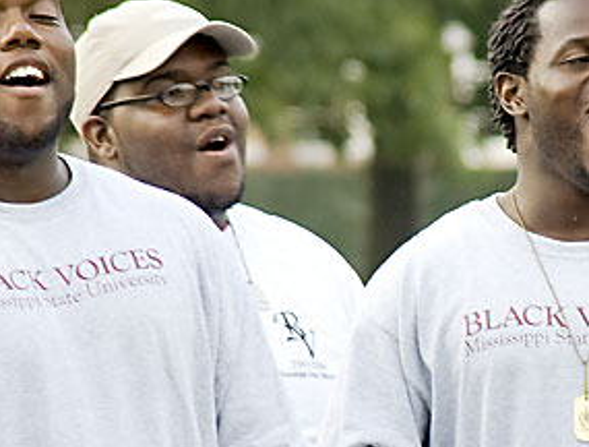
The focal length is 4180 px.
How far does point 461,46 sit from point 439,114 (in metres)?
4.07

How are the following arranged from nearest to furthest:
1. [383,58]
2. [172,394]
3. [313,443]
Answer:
[172,394]
[313,443]
[383,58]

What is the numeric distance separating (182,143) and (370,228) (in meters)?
37.7

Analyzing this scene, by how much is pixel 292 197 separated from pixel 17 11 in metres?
54.3

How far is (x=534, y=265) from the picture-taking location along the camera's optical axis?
7.62 m

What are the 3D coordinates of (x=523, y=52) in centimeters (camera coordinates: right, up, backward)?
(44, 33, -802)

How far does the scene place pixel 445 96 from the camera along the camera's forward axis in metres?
40.5

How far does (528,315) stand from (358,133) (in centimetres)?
3729

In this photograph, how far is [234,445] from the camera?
284 inches

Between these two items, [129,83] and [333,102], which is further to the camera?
[333,102]

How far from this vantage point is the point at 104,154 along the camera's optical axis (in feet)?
32.2

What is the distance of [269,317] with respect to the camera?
9.34 metres

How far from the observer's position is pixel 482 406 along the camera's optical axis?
7.42 m

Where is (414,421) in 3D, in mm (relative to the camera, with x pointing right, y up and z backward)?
(218, -359, -7591)

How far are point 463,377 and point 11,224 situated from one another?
0.96 meters

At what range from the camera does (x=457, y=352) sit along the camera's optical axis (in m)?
7.45

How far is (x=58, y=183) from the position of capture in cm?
717

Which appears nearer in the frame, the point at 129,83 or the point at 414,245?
the point at 414,245

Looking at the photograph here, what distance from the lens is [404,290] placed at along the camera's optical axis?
7661 mm

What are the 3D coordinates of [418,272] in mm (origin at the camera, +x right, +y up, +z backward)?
(228, -89, -7672)

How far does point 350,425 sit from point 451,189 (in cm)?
4935

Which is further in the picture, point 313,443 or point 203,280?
point 313,443

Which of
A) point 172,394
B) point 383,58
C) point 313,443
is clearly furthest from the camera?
point 383,58
